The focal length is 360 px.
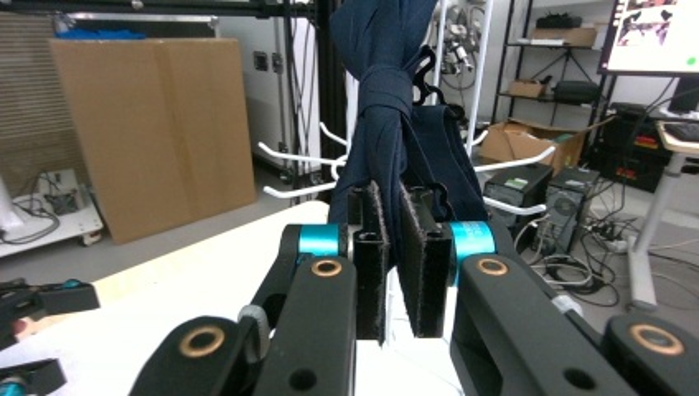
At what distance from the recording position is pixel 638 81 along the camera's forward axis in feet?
7.840

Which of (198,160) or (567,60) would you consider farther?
(567,60)

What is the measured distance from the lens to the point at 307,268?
6.9cm

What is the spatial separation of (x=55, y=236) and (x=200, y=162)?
744 millimetres

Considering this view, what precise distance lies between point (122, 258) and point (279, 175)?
43.02 inches

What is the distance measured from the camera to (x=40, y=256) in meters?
1.696

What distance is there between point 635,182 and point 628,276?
3.796ft

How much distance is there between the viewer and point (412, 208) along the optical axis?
9.1 centimetres

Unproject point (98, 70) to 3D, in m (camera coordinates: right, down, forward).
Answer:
(-1.054, -0.534, 1.492)

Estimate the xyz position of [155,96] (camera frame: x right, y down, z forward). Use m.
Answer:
(-0.902, -0.470, 1.661)

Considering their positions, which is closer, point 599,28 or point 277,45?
point 277,45

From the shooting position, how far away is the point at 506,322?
5.5 centimetres

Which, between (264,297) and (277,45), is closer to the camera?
(264,297)

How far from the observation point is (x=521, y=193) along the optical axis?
1.426 metres

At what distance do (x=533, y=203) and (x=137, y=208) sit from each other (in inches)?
73.05

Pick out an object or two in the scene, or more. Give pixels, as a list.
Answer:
- dark navy cloth (388,106)

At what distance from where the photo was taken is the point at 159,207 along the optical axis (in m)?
1.838

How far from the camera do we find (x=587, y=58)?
264.7cm
